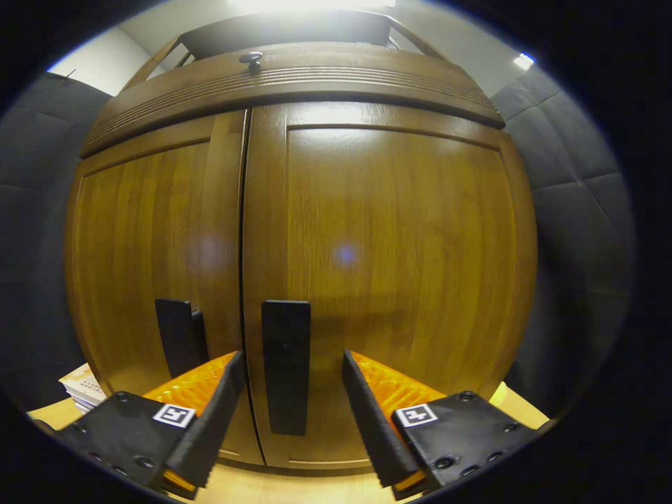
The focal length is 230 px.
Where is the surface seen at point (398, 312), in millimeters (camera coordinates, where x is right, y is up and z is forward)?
(48, -50, 162)

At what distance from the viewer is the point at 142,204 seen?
14.7 centimetres

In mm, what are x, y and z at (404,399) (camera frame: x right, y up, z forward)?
(35, -73, 80)

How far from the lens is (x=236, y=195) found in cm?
15.5

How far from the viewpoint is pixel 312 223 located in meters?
0.159

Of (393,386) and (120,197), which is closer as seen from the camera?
(393,386)

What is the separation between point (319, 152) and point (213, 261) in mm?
124

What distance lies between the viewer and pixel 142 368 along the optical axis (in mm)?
144

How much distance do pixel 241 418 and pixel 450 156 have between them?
33.1 cm

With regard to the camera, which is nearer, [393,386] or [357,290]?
[393,386]

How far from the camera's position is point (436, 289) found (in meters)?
0.164

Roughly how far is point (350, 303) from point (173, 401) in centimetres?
13.1

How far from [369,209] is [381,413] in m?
0.140

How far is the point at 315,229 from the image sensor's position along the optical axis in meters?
0.159

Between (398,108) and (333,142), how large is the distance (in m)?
0.079

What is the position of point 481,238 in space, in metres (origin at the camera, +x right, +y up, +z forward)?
(0.124, 0.014, 0.165)

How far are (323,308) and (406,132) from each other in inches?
6.82

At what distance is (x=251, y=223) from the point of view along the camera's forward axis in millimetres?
156

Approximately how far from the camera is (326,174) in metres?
0.158

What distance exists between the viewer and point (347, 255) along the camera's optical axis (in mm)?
160
